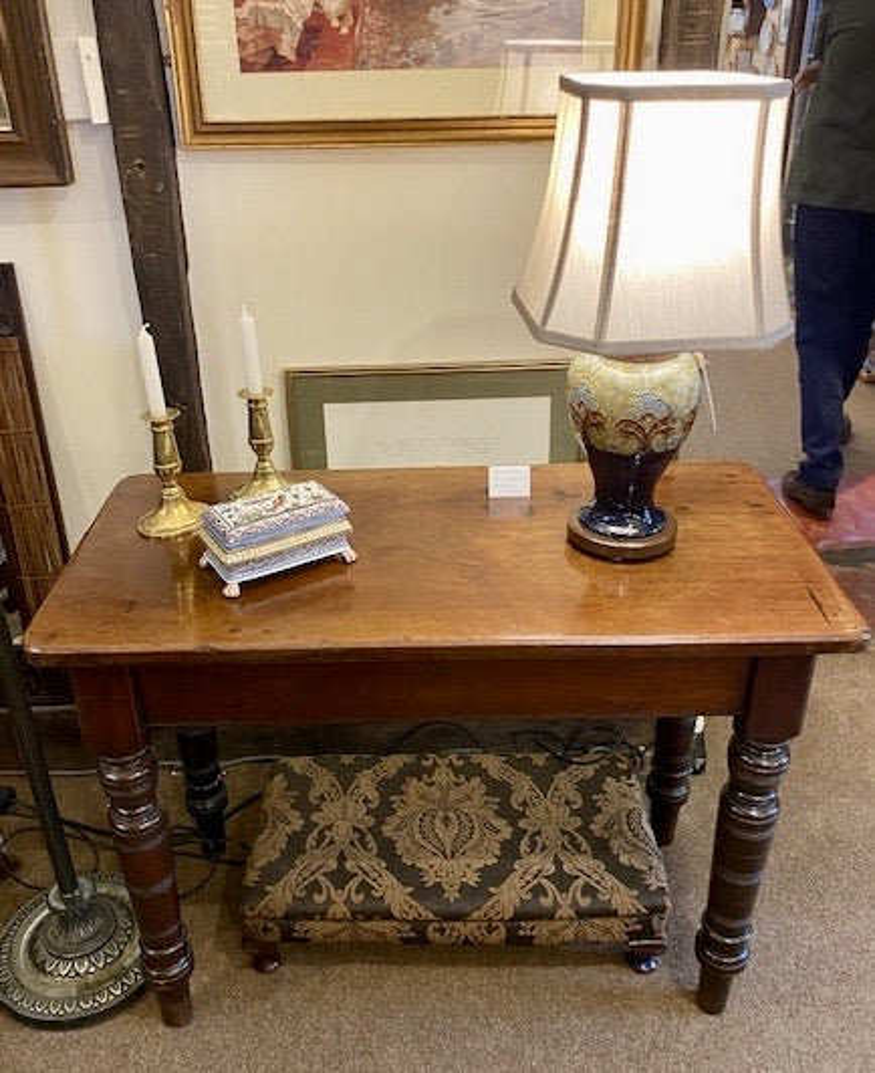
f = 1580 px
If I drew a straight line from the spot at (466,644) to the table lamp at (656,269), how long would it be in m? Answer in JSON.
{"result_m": 0.50}

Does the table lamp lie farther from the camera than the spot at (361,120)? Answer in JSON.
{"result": false}

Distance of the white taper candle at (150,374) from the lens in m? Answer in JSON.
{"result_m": 2.13}

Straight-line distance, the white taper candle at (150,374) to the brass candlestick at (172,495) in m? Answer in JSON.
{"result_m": 0.17}

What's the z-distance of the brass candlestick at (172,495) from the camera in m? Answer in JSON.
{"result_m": 2.20}

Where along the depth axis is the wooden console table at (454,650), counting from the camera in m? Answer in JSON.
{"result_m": 1.94}

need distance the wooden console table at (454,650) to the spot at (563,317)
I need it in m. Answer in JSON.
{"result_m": 0.43}

